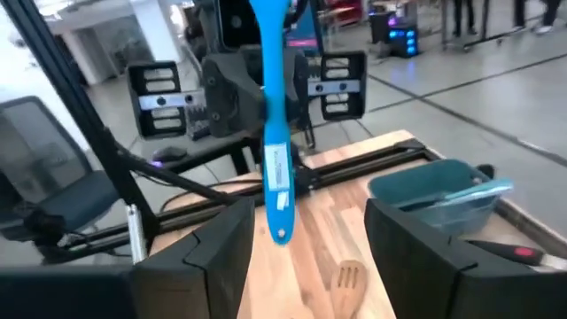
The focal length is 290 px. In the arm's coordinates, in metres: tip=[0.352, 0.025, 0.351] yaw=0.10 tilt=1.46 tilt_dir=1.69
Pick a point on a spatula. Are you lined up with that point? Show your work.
Spatula: at (270, 105)
Where the gripper would land if lowered straight down: below the image
Gap right in the image ≈ -0.013 m
Gap up in the image ≈ 0.068 m
Image right, in the arm's axes = (cos(yaw), sin(yaw)) = (cos(0.10), sin(0.10)) = (0.995, 0.100)
Image up, in the arm's axes = (-sin(yaw), cos(yaw)) = (-0.100, 0.995)
Move = gap right * image right + gap up * image up = -0.013 * (0.995, 0.100) + 0.068 * (-0.100, 0.995) = (-0.020, 0.066) m
Target = tip + move = (0.352, 0.025) + (-0.020, 0.066) = (0.332, 0.091) m
Distance to move = sqrt((-0.020)^2 + 0.066^2) = 0.069 m
Lined up (within 0.02 m)? 0.069 >= 0.02, so no
